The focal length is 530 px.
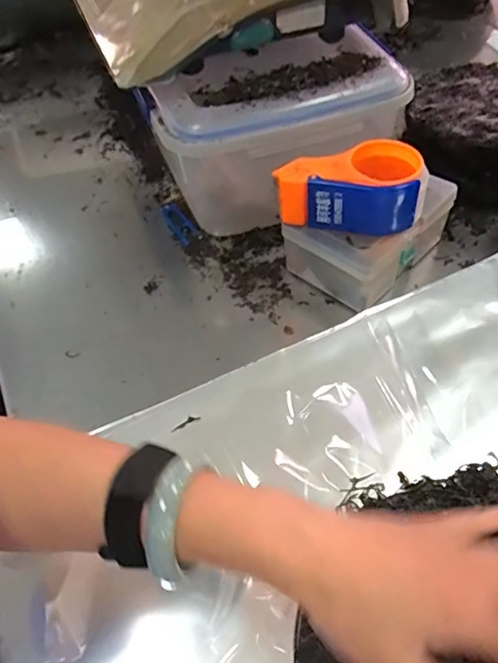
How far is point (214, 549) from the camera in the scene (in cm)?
26.7

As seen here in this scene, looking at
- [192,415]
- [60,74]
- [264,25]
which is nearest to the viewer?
[192,415]

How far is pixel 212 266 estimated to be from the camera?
67.8cm

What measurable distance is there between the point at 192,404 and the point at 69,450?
21.7 cm

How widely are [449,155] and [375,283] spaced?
0.228 meters

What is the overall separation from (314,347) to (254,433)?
11.5cm

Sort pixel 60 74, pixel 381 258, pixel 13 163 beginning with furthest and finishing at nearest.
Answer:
pixel 60 74 → pixel 13 163 → pixel 381 258

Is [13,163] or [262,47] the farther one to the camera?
[13,163]

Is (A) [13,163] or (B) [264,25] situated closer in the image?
(B) [264,25]

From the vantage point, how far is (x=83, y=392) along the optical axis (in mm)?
573

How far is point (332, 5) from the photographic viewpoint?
0.634 meters

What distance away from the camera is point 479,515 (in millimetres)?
297

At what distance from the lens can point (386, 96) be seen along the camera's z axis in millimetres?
621

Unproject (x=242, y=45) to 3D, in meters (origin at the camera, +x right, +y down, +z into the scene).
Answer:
(-0.006, -0.327, 0.641)

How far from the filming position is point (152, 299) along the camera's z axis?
2.126ft

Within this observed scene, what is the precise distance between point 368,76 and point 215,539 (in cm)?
55.7

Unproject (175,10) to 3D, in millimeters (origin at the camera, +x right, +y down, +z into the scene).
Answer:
(-71, -318, 565)

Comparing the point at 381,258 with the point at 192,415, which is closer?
the point at 192,415

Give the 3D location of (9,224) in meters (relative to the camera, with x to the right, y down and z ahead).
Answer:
(-0.323, -0.142, 0.766)

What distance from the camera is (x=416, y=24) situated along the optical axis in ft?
3.361

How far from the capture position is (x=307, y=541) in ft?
0.842

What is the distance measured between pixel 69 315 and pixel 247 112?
0.302 m

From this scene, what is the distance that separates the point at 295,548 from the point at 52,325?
45.9 centimetres
